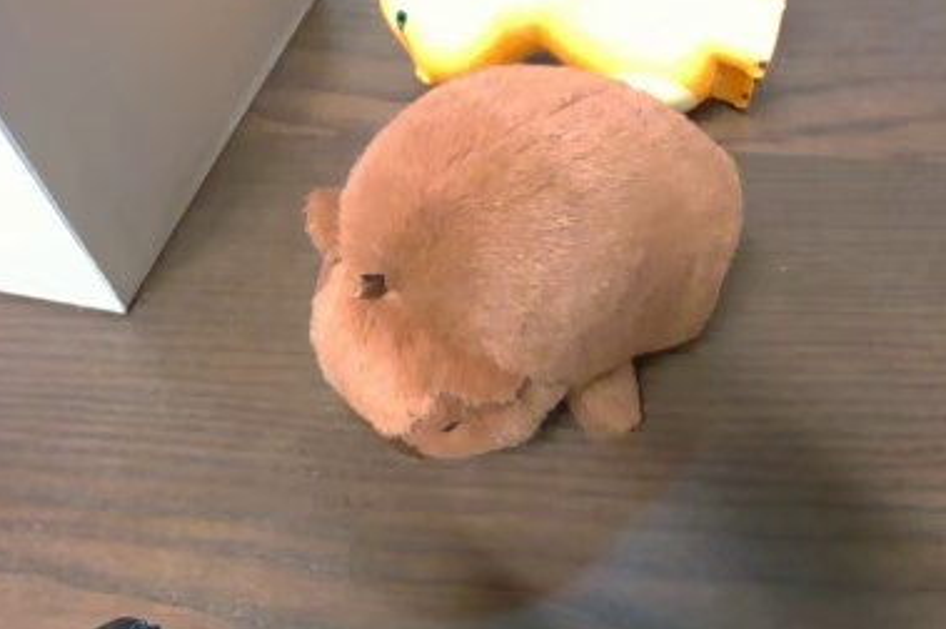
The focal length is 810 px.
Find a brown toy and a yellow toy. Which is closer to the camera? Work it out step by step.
Brown toy: pixel (525, 230), depth ~ 17.4 cm
Yellow toy: pixel (662, 18), depth ~ 25.7 cm
Comparison: 17.4 < 25.7
Closer to the camera: brown toy
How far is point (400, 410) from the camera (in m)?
0.190
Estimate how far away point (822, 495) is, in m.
0.220
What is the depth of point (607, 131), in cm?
17.7
